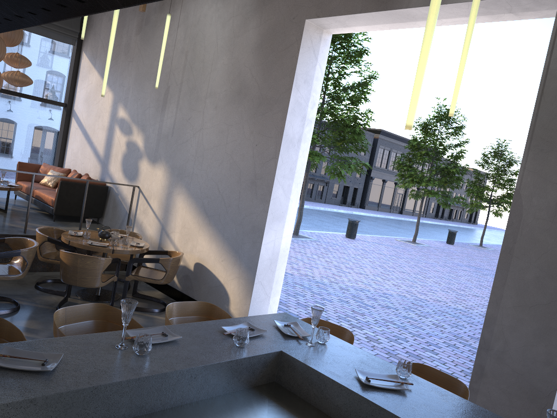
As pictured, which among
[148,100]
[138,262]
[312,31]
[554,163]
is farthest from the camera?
[148,100]

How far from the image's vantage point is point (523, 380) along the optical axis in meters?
3.64

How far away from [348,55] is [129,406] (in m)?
14.3

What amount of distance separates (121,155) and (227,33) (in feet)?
9.94

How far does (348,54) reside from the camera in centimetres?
1505

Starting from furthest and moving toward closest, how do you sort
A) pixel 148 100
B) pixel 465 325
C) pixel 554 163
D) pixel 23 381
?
pixel 465 325 → pixel 148 100 → pixel 554 163 → pixel 23 381

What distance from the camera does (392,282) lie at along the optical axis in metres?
11.7

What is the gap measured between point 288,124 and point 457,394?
3.58 metres

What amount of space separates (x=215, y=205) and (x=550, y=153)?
400 centimetres

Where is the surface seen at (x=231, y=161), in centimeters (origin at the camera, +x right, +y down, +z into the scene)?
(-60, -61, 621)

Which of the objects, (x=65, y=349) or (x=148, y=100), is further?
(x=148, y=100)

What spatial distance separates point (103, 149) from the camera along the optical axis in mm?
8741

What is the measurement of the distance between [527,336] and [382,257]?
12306 millimetres

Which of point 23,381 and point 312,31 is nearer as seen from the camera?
point 23,381

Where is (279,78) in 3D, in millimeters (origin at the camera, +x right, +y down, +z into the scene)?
(10, -1547, 5729)

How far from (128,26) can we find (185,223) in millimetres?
3997

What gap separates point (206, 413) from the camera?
7.25 feet

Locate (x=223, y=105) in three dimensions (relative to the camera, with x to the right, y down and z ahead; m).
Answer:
(-0.73, -1.37, 6.42)

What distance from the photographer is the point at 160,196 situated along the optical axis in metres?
7.31

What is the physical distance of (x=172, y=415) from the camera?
2.14 metres

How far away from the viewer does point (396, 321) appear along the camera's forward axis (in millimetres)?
8209

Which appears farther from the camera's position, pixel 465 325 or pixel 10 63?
pixel 465 325

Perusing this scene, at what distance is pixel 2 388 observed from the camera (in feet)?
5.79
